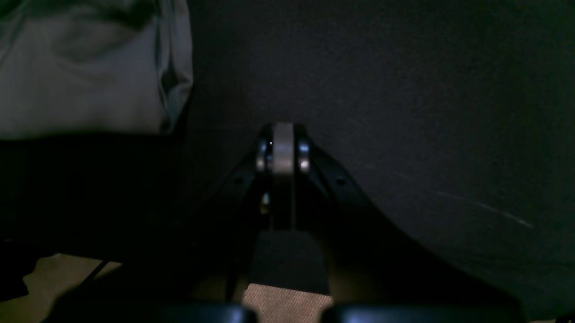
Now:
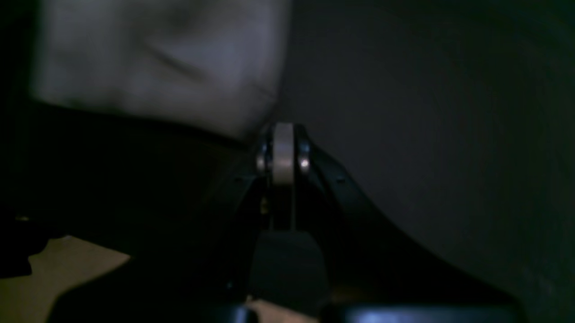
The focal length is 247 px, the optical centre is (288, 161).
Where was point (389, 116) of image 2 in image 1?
[322, 69]
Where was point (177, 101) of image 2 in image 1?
[98, 86]
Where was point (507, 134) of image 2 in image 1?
[447, 69]
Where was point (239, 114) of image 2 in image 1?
[165, 90]
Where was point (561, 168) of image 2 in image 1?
[508, 97]
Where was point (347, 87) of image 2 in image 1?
[273, 43]
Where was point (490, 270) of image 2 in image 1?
[448, 214]
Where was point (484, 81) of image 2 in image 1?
[416, 15]
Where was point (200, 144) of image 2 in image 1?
[131, 129]
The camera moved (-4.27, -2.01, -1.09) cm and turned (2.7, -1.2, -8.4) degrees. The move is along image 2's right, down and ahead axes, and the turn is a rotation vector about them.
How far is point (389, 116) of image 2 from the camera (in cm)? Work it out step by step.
Match in image 1: (322, 69)
Lens distortion: small
With the camera's turn undone = (322, 69) rotated by (-2.7, 1.2, 8.4) degrees = (339, 88)
Shift in x = 339 - 389 = -50 px
Pixels from centre = 339 - 288 = 51 px
Depth = (focal length × move right - pixels from centre × move ahead) / shift = (247 × (-4.27) - 51 × (-1.09)) / (-50) = (-1054.69 - (-55.59)) / (-50) = -999.1 / (-50) = 20.0 cm
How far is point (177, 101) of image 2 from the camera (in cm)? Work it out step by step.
Match in image 1: (98, 86)
Lens distortion: small
With the camera's turn undone = (98, 86) rotated by (-2.7, 1.2, 8.4) degrees = (121, 74)
Shift in x = 121 - 177 = -56 px
Pixels from centre = 121 - 288 = -167 px
Depth = (focal length × move right - pixels from centre × move ahead) / shift = (247 × (-4.27) - (-167) × (-1.09)) / (-56) = (-1054.69 - 182.03) / (-56) = -1236.72 / (-56) = 22.1 cm
